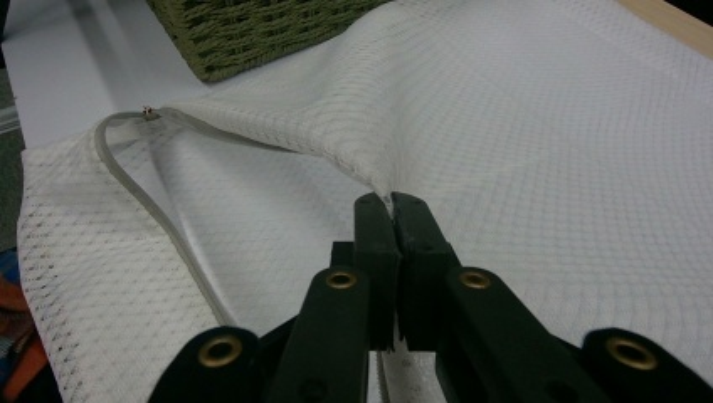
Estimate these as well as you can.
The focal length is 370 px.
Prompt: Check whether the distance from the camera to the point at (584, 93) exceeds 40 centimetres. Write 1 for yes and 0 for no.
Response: 0

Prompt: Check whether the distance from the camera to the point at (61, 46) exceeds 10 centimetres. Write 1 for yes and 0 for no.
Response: 1

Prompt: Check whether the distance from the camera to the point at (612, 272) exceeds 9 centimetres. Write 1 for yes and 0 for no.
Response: 1

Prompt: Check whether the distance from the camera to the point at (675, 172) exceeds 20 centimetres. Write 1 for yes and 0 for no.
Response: 1

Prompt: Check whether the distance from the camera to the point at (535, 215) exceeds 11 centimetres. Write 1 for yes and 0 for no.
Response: 1

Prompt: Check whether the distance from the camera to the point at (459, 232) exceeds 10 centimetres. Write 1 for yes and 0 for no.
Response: 1

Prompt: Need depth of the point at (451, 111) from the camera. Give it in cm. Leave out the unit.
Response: 26.0

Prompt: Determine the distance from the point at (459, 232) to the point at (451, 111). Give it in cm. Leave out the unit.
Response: 9.7

